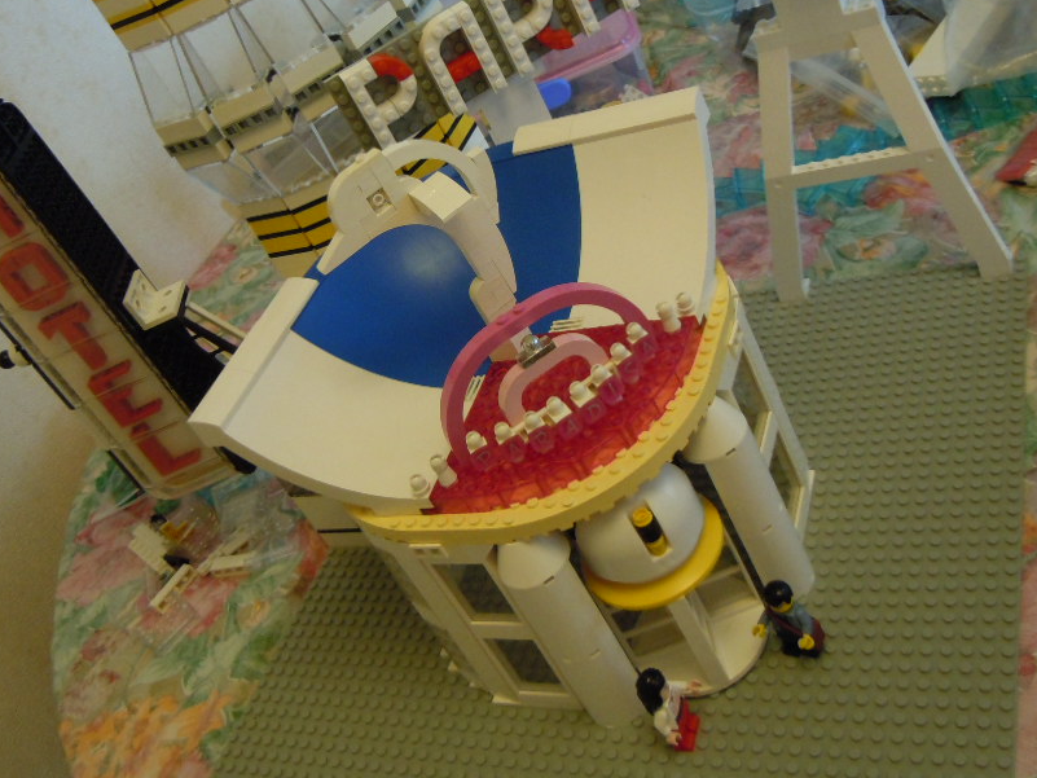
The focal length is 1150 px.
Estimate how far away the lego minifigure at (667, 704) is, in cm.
47.6
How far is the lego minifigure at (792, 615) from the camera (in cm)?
48.4
